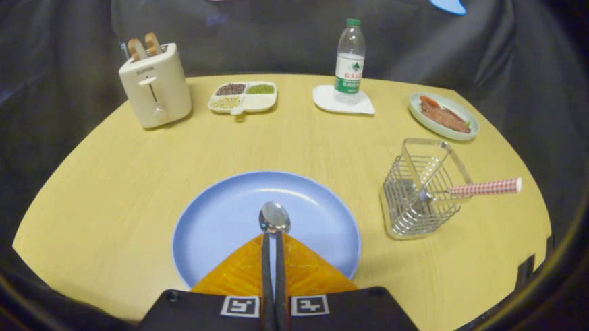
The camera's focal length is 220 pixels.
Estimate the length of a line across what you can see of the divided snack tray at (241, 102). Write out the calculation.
Real span: about 16.0 cm
Edges: (209, 99), (276, 97)
Span in pixels = sqrt((276 - 209)^2 + (99 - 97)^2) = 67 px
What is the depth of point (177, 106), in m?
0.430
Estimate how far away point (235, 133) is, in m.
0.413
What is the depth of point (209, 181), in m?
0.312
